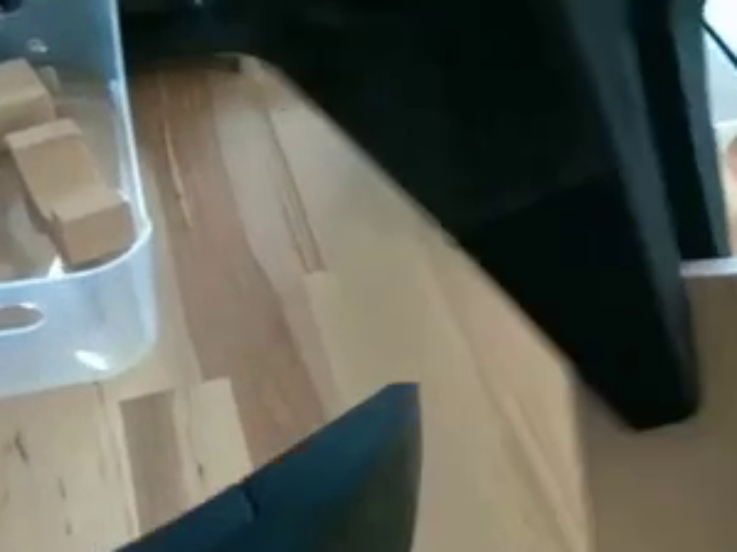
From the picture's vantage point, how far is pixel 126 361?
367 mm

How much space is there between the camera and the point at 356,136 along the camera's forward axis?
0.361 feet

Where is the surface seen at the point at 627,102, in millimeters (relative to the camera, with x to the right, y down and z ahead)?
(32, -21, 94)

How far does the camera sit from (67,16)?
1.448 feet

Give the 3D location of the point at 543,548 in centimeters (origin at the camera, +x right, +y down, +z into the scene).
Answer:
(7.4, 11.6, 33.1)

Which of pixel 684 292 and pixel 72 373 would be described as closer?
pixel 684 292

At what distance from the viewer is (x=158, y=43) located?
47.9 centimetres

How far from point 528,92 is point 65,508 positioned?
11.64 inches

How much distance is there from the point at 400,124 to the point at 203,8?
414mm

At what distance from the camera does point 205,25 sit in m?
0.48

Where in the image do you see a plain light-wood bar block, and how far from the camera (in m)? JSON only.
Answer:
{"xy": [720, 476], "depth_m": 0.100}

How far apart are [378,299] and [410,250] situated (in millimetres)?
37

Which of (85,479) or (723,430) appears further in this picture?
(85,479)

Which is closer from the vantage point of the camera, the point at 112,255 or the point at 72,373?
the point at 72,373

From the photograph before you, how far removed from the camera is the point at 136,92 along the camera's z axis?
0.48 metres

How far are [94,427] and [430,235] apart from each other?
0.18m

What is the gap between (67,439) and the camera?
1.156 ft

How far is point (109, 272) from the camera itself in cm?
30.9
